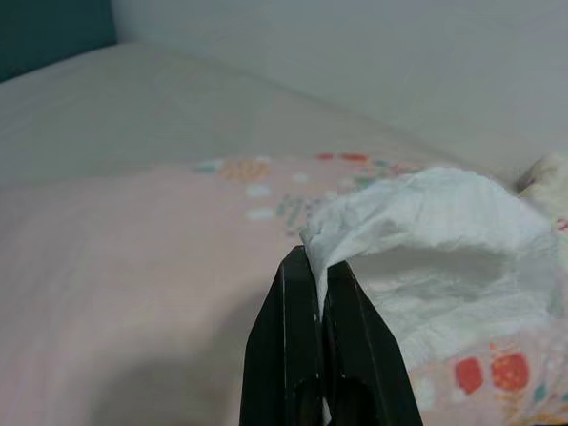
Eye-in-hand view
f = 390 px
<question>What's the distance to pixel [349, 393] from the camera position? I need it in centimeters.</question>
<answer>Around 6.7 cm.</answer>
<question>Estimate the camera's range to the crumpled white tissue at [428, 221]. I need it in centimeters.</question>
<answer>Around 10.5 cm.</answer>
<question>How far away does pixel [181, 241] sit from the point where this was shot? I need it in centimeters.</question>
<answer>Around 32.9 cm.</answer>
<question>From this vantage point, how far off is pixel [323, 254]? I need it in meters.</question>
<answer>Around 0.088 m.</answer>
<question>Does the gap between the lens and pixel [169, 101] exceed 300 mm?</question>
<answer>Yep.</answer>
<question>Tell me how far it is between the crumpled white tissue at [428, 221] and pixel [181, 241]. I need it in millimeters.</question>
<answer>Around 259 mm.</answer>
